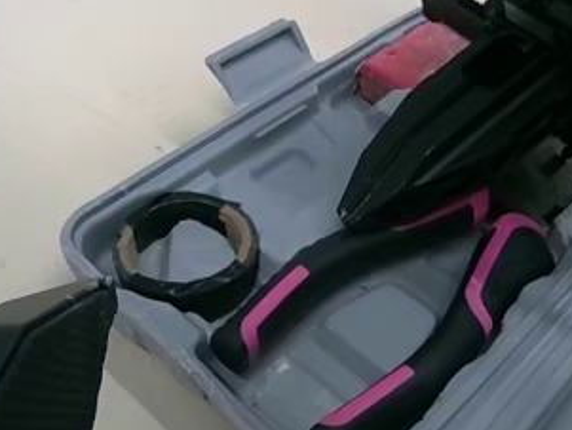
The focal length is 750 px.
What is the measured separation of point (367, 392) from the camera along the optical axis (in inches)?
7.21

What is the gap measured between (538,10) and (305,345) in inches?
4.32

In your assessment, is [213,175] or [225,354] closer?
[225,354]

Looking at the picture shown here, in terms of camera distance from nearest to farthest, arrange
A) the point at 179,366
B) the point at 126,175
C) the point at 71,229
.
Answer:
the point at 179,366 < the point at 71,229 < the point at 126,175

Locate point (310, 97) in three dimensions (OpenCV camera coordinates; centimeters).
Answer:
(0.8, -4.0, 26.2)

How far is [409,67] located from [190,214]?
9.8 centimetres

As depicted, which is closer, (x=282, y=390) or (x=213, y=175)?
(x=282, y=390)

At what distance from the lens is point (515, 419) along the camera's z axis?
6.91 inches

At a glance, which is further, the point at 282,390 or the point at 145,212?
the point at 145,212

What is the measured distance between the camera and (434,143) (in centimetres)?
20.6

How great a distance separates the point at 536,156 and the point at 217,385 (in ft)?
0.40

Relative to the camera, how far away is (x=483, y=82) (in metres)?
0.21

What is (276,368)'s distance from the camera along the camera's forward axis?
0.639 ft

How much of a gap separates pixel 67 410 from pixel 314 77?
7.87 inches

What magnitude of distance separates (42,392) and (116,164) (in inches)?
7.43

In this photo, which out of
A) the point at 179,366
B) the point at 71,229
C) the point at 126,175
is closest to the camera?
the point at 179,366

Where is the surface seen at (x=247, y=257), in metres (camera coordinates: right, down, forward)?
(-0.011, 0.012, 0.210)

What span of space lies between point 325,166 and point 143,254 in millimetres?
65

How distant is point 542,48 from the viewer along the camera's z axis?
204 millimetres

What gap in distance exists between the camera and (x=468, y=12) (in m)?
0.23

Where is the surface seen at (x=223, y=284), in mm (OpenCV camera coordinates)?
(-17, 19, 204)

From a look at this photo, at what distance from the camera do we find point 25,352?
72 mm

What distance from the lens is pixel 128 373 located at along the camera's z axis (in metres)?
0.20
